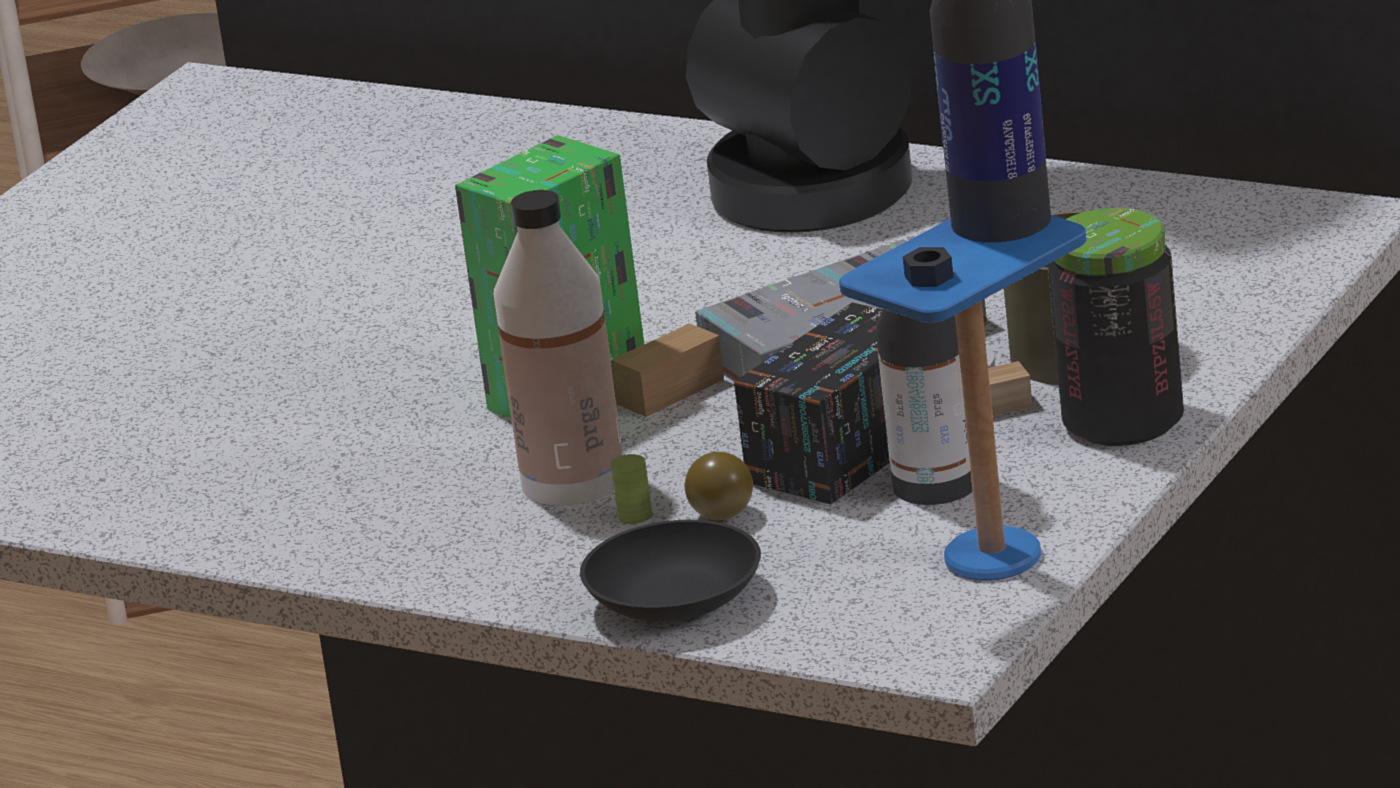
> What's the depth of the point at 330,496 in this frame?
3.41 m
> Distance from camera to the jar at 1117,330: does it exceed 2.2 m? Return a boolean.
true
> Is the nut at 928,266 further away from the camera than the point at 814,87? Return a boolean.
false
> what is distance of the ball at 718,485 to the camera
3.29 m
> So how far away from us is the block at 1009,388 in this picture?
3.40 m
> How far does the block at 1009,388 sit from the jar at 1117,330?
0.12 m
